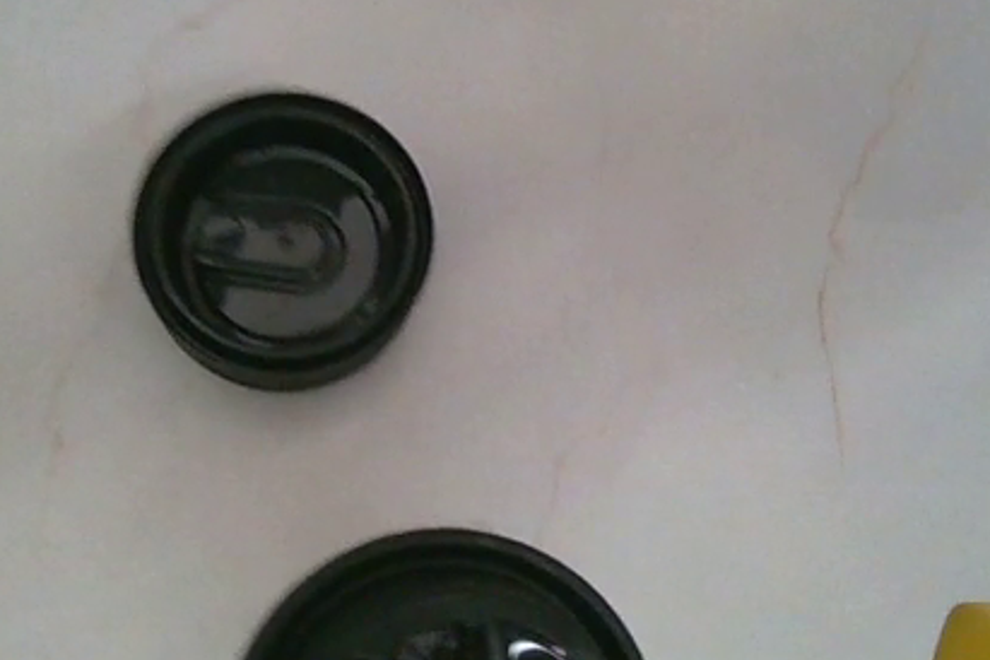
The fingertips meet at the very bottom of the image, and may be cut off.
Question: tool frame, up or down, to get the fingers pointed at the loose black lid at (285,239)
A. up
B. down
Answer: B.

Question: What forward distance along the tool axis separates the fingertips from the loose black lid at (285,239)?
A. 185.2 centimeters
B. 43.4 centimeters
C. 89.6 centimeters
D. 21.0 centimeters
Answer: D.

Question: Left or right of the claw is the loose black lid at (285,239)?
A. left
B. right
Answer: A.

